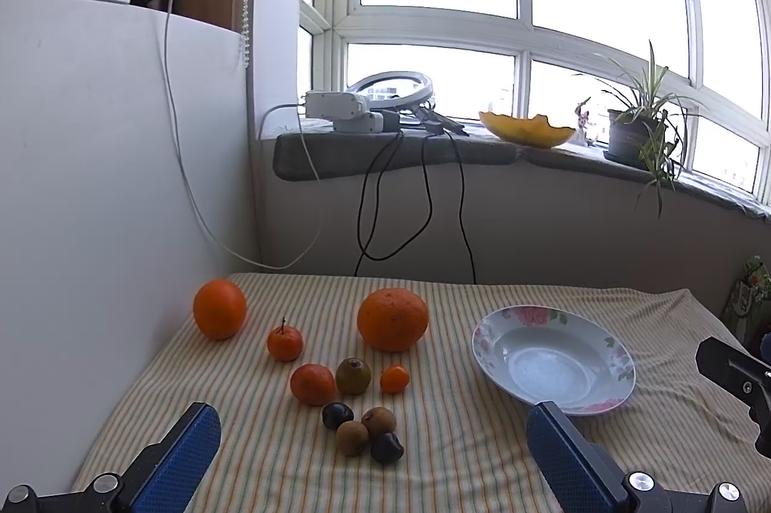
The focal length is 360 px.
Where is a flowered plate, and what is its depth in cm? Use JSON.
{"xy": [537, 353], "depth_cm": 37.0}
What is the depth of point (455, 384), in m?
0.34
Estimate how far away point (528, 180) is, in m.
0.57
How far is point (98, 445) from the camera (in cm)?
24.1
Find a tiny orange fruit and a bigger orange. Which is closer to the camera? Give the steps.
Tiny orange fruit: at (310, 382), depth ≈ 30.1 cm
Bigger orange: at (392, 315), depth ≈ 36.4 cm
Depths: 30.1 < 36.4
Closer to the camera: tiny orange fruit
